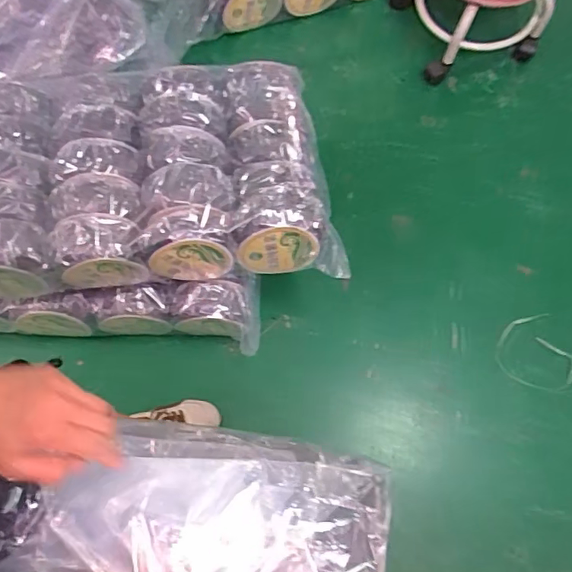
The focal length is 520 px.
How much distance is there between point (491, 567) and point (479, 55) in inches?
47.34

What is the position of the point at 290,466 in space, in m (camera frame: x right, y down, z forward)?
(0.003, 0.176, 0.486)

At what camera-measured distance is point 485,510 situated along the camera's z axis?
1074mm

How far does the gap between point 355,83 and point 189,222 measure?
728 mm

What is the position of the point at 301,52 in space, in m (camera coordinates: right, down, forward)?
(0.034, -0.594, 1.406)

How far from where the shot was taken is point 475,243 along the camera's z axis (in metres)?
1.254

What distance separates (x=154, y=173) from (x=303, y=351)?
52.5 centimetres

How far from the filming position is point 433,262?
121.7cm

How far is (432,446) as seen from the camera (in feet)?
3.660

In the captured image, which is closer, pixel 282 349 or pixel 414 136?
pixel 282 349

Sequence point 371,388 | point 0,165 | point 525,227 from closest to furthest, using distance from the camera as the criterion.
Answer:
point 0,165 < point 371,388 < point 525,227

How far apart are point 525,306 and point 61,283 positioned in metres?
1.003

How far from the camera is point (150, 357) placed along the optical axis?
1175 mm

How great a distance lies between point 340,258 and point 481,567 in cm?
69.0

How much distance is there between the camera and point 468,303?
1201mm

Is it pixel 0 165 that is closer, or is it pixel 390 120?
pixel 0 165

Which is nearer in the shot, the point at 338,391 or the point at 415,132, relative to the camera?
the point at 338,391

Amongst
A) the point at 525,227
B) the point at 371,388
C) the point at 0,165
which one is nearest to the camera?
the point at 0,165

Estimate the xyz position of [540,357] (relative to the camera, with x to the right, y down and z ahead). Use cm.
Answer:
(56.0, 16.3, 118.4)

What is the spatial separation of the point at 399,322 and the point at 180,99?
653 millimetres

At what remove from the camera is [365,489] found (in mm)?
490

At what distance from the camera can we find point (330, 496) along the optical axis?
0.475 meters

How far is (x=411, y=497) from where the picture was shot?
3.541 feet
